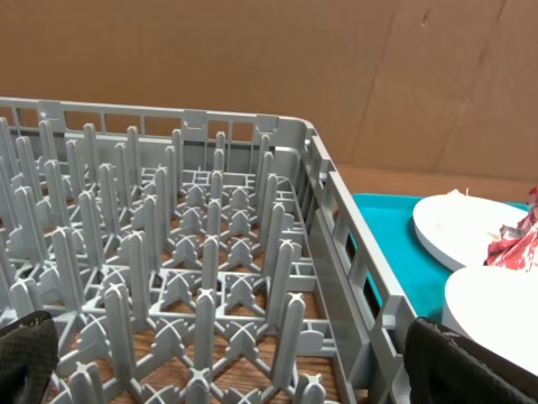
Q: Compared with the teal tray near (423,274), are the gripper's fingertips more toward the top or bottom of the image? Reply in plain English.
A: The gripper's fingertips are nearer the bottom of the image than the teal tray near (423,274).
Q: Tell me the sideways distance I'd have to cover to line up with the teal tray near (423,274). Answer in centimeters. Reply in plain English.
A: Lining my fingers up with the teal tray near (423,274) takes a sideways move of 19.4 cm right.
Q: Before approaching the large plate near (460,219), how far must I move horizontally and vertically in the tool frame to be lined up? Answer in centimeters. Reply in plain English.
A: To center the large plate near (460,219) on the tool axis, the gripper moves 27.8 cm right and 14.1 cm down.
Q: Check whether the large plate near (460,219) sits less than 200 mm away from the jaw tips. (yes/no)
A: no
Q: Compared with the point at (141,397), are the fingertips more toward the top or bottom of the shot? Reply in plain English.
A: The fingertips are nearer the top of the shot than the point at (141,397).
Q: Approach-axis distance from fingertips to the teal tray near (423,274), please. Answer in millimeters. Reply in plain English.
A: The forward distance from the fingertips along the approach axis to the teal tray near (423,274) is 230 mm.
